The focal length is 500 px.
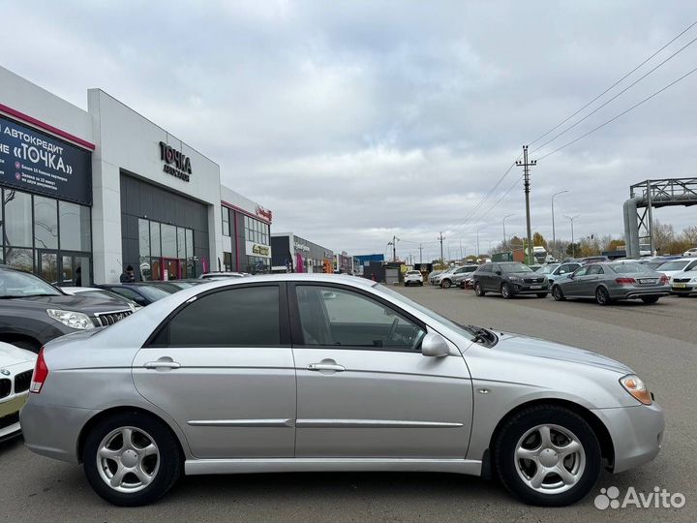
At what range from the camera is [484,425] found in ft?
10.5

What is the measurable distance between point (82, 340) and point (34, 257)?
1787cm

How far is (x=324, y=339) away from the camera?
3449 millimetres

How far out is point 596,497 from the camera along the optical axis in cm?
331

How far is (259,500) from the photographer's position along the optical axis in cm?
338

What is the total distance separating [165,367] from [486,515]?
2261 millimetres

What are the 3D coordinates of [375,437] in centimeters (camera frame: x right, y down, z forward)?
(17, 114, 322)

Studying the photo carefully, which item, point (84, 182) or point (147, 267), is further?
point (147, 267)

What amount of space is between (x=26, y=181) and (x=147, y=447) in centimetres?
1871

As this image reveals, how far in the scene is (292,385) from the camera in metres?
3.24

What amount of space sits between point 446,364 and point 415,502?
946 millimetres

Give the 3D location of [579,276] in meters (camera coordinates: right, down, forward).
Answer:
(8.75, 0.57, 18.83)

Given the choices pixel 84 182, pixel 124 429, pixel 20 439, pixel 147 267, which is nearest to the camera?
pixel 124 429

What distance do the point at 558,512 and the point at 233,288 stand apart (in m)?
2.62

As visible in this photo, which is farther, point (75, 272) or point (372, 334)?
point (75, 272)

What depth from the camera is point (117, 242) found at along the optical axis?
2353 centimetres

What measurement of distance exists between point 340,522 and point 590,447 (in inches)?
65.0

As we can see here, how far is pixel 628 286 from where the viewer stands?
16.4 m

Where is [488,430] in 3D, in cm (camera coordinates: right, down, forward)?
(90, 109, 320)

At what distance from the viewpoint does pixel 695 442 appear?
13.7 ft

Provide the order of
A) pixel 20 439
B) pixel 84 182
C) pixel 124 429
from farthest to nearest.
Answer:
1. pixel 84 182
2. pixel 20 439
3. pixel 124 429

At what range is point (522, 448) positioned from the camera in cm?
320

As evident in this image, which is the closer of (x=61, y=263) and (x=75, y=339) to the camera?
(x=75, y=339)
